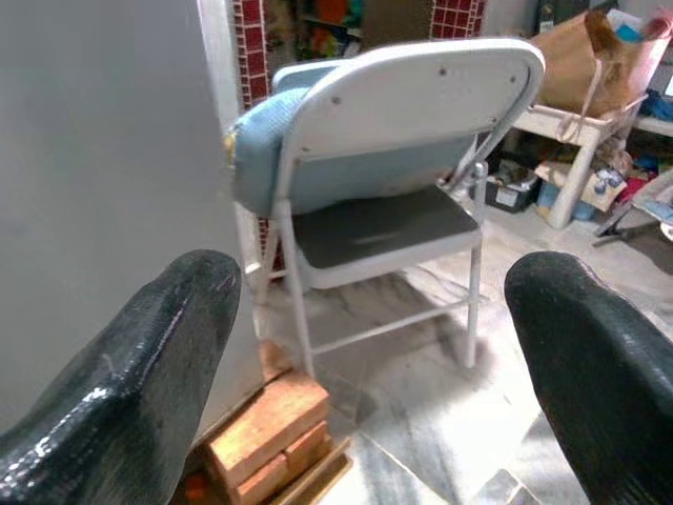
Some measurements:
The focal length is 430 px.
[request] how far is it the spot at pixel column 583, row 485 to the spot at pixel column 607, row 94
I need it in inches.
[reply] 59.7 in
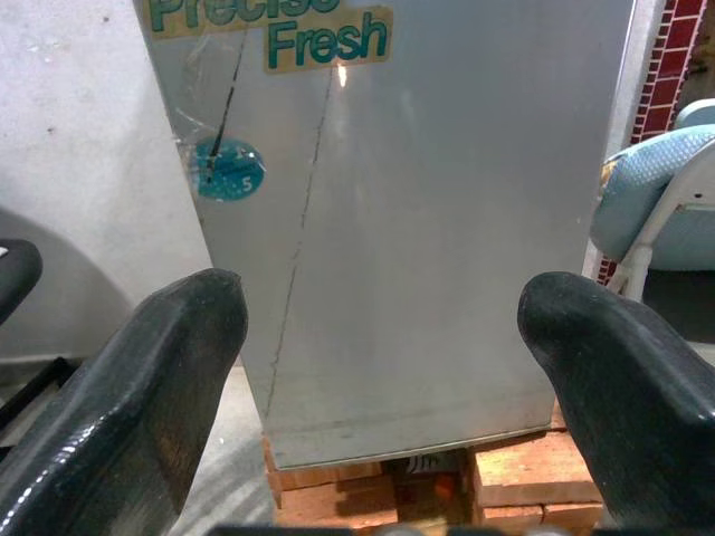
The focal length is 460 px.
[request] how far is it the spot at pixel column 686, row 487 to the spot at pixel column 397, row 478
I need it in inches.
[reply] 35.2 in
